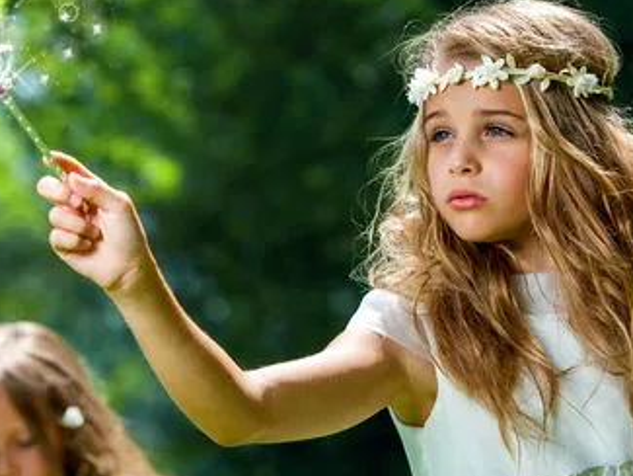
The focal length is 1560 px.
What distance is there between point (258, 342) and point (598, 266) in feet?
34.9

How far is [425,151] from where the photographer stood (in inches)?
95.0

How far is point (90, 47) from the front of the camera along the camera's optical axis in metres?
6.44

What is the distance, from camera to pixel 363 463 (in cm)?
1458

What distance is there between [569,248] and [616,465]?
1.07 feet

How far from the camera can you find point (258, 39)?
37.2 feet

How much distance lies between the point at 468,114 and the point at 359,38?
835 centimetres

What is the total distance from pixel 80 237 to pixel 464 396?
2.19ft

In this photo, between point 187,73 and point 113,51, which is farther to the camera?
point 187,73

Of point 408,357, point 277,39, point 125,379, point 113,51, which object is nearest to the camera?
point 408,357

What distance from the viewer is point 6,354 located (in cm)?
377

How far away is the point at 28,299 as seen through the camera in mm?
14870

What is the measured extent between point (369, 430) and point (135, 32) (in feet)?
16.1

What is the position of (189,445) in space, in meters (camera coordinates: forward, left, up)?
(14.43, 1.17, -1.92)

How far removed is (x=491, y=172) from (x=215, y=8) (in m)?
9.58

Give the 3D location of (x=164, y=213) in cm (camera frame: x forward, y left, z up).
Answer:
(1367, 133, 21)

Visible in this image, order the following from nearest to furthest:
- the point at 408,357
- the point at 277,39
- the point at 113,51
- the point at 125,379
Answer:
the point at 408,357 < the point at 113,51 < the point at 277,39 < the point at 125,379

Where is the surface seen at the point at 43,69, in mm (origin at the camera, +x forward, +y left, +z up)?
(2377, 417, 258)

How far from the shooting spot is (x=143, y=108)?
9.49 meters

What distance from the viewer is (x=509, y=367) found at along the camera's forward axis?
7.43 ft

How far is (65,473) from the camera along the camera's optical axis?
3.73 metres

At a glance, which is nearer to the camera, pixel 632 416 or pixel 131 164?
pixel 632 416
